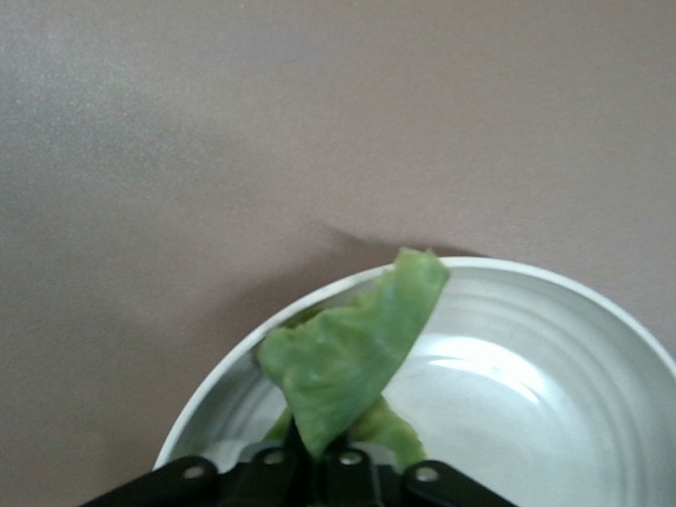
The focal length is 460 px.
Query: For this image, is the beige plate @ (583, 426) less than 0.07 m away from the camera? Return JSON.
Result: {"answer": false}
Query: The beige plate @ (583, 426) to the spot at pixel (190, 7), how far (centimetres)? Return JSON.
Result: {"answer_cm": 20.0}
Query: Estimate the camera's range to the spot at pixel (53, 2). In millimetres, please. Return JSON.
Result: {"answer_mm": 150}
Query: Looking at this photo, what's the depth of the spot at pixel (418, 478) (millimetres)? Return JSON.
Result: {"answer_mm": 107}
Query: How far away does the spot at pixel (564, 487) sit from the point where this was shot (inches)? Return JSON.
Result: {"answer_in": 6.5}
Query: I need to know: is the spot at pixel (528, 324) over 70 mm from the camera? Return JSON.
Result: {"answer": true}
